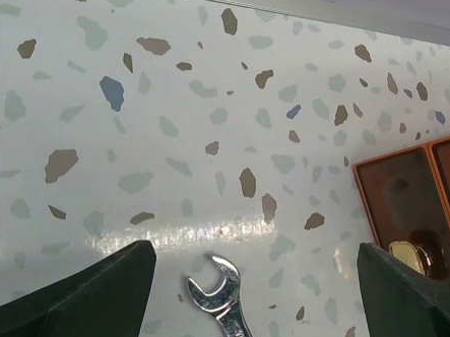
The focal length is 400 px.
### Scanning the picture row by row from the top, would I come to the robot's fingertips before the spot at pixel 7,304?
Yes.

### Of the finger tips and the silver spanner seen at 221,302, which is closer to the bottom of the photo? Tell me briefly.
The silver spanner seen at 221,302 is nearer the bottom of the photo than the finger tips.

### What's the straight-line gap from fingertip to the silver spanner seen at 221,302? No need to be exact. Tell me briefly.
0.12 m from the fingertips.

